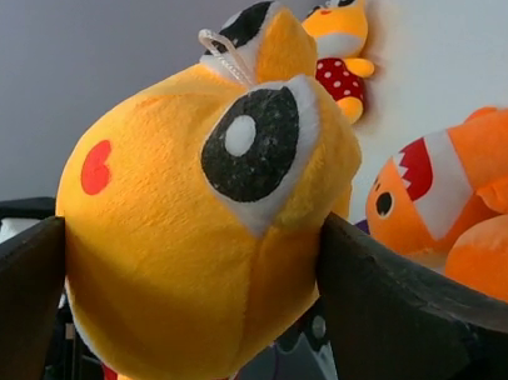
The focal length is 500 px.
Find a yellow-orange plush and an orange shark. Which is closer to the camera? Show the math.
Yellow-orange plush: pixel (198, 193), depth ≈ 12.5 cm
Orange shark: pixel (476, 170), depth ≈ 38.5 cm
Comparison: 12.5 < 38.5
Closer to the camera: yellow-orange plush
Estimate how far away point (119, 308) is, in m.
0.131
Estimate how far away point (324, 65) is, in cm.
64.5
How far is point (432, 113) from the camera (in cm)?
53.3
